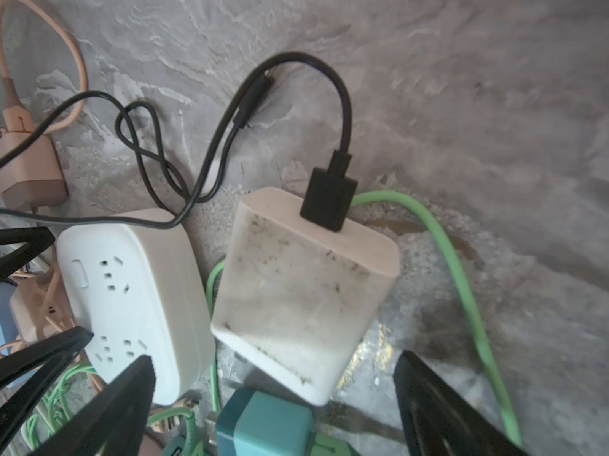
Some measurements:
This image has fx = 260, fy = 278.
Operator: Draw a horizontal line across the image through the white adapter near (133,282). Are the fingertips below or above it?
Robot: below
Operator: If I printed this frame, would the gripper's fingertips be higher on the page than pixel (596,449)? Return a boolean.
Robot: true
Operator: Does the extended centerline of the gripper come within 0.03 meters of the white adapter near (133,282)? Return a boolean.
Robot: false
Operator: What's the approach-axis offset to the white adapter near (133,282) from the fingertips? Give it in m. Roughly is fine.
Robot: 0.04 meters
